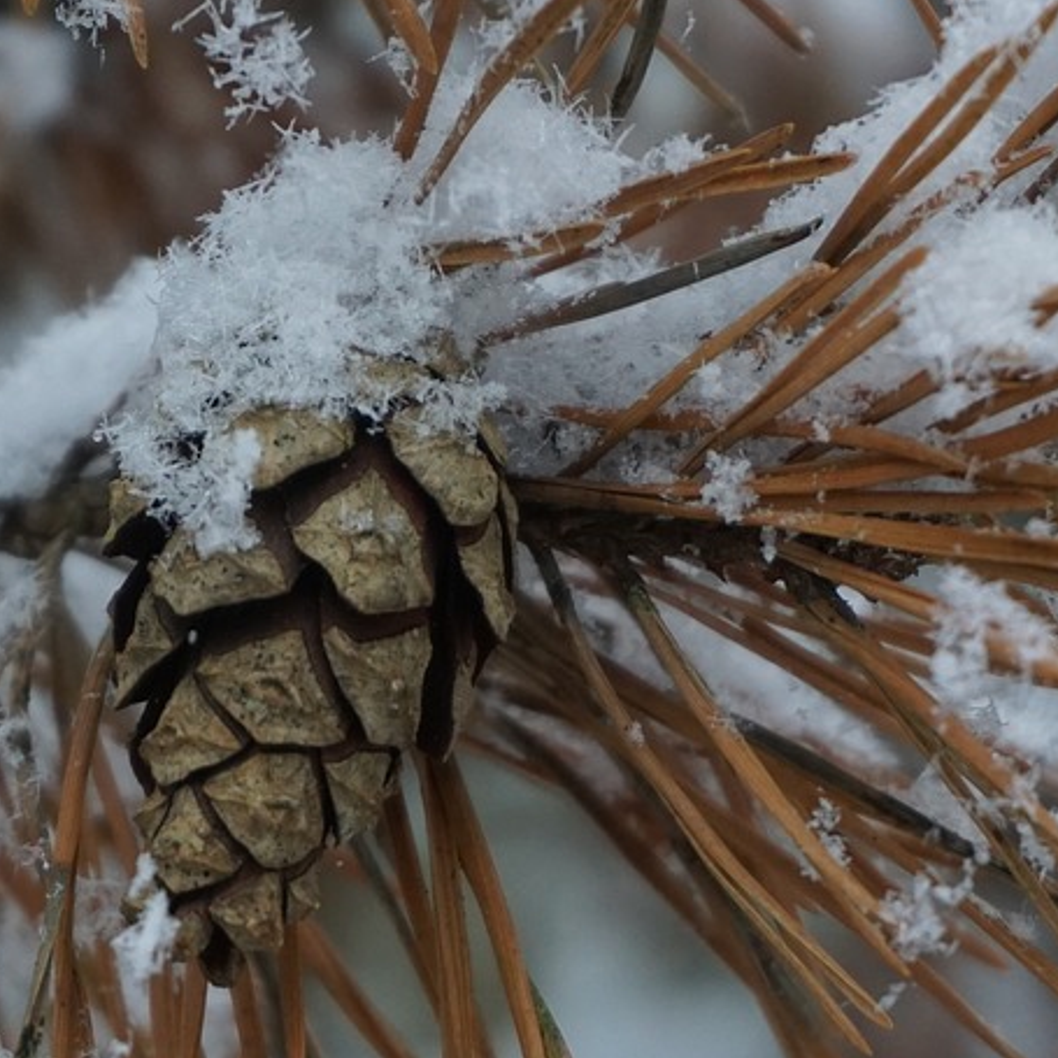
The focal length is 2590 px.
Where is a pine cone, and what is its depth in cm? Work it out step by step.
Position in the image: (301, 656)
Opposite edges: (182, 949), (419, 408)
Size in the image = √((419 − 182)² + (949 − 408)²) = 591 px
Real size ≈ 4.3 cm
Depth = focal length × real size ÷ size in the image = 2590 × 4.3 ÷ 591 = 18.8 cm
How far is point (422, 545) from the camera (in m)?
0.19
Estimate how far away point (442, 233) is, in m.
0.20
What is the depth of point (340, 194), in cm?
19.7
